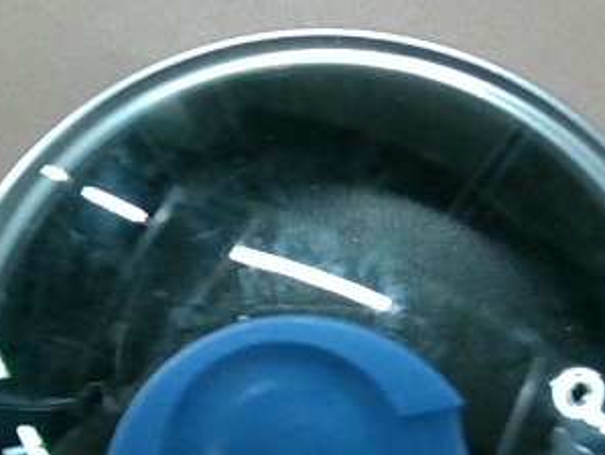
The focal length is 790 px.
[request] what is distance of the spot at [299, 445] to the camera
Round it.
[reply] 13 centimeters
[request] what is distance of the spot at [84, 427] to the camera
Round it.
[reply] 16 centimeters
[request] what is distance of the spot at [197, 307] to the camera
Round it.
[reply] 16 centimeters
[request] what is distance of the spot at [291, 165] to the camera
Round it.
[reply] 16 centimeters
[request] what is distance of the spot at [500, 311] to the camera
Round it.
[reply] 16 centimeters
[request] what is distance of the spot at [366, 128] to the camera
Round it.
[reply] 16 centimeters
